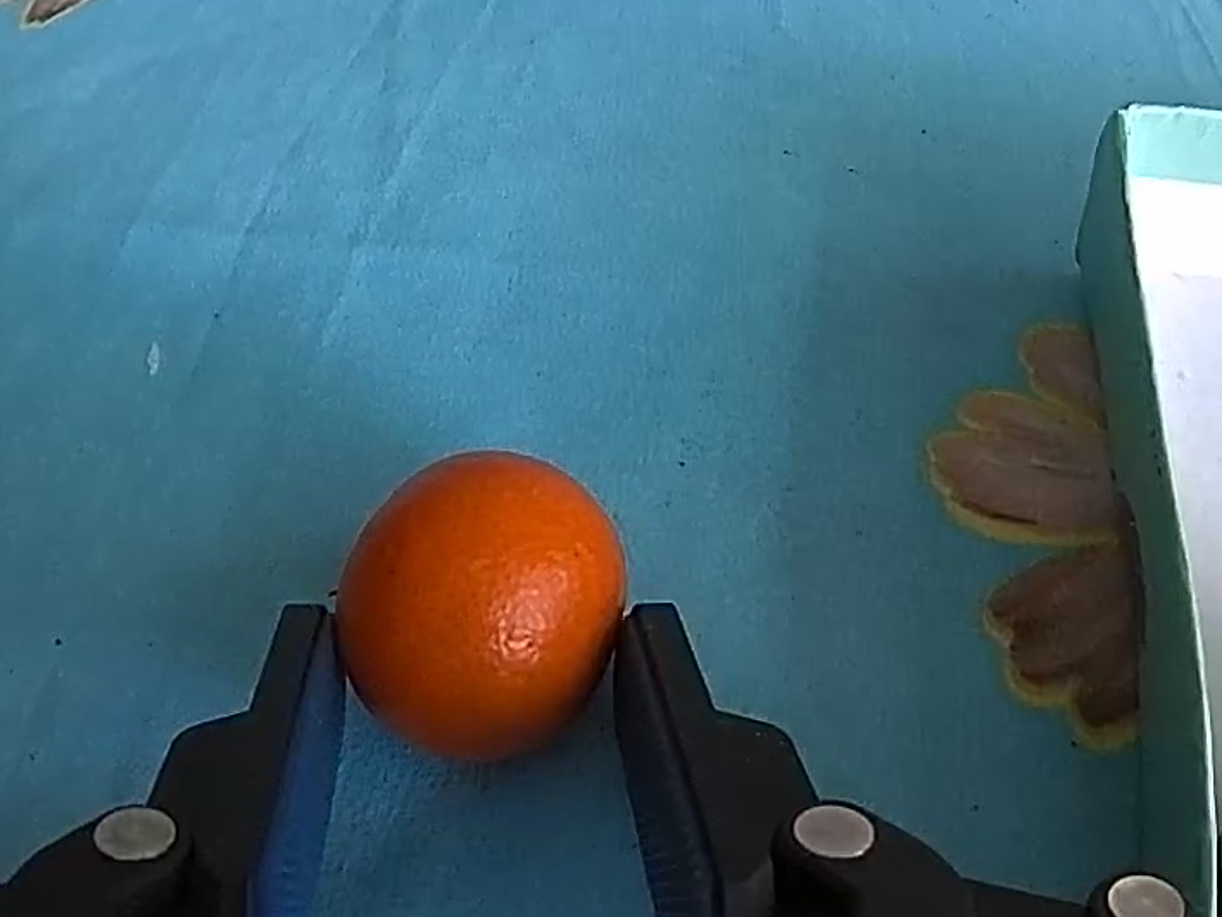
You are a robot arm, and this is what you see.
Turn this picture through a half turn: is the teal-rimmed white tray at pixel (1138, 389) then on the left or right of it?
Options: left | right
left
Of two statements, 'the teal-rimmed white tray at pixel (1138, 389) is left of the centre' and 'the teal-rimmed white tray at pixel (1138, 389) is right of the centre', which is true, the first or the second?
Options: the first | the second
the second
